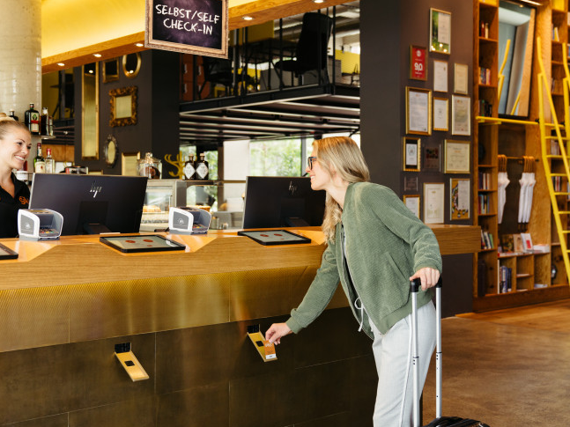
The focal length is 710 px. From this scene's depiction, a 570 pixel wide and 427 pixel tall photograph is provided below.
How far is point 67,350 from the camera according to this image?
8.06 feet

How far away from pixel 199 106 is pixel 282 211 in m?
8.24

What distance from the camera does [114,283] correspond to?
2.51m

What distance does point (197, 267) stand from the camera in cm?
263

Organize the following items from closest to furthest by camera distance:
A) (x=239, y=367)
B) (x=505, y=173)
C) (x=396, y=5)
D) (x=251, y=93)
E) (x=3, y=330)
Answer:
1. (x=3, y=330)
2. (x=239, y=367)
3. (x=396, y=5)
4. (x=505, y=173)
5. (x=251, y=93)

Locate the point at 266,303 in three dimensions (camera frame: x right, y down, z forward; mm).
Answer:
(-78, 377, 2999)

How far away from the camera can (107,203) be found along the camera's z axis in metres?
2.98

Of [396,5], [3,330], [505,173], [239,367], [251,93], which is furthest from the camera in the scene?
[251,93]

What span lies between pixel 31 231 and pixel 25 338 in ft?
1.33

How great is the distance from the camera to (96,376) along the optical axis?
253cm

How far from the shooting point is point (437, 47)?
7215 millimetres

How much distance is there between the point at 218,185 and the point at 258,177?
245 cm

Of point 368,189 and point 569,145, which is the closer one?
point 368,189

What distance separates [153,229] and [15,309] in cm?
305

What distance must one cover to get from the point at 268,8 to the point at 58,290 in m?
4.57

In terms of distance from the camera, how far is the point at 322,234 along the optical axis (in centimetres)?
320

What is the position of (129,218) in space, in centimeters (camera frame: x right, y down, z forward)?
(-67, 2, 306)

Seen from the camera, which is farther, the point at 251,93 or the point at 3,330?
the point at 251,93

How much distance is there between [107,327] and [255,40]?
413 inches

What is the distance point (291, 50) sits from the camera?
41.5 feet

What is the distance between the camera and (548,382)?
4994mm

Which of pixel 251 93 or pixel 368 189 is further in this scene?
pixel 251 93

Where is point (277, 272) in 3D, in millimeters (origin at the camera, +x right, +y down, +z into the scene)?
(-34, 249, 3015)
